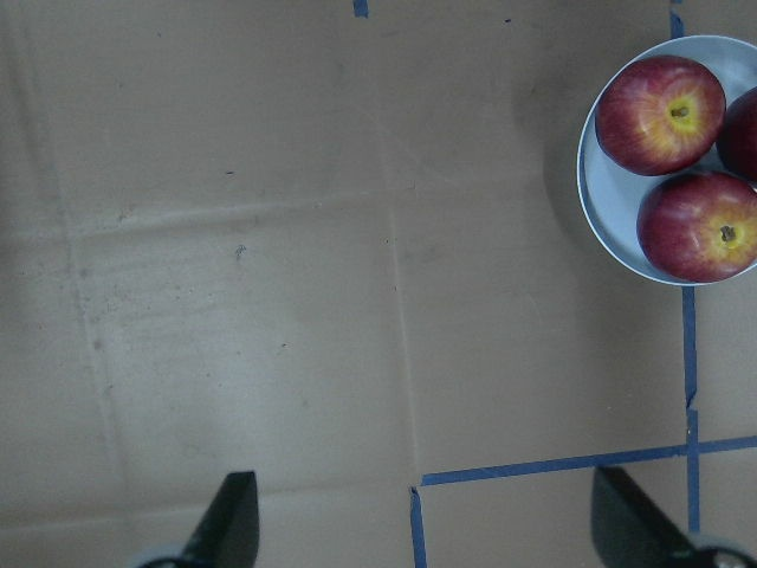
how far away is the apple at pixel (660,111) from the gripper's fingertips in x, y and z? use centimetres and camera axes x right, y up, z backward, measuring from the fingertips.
(16.7, 16.9, -18.9)

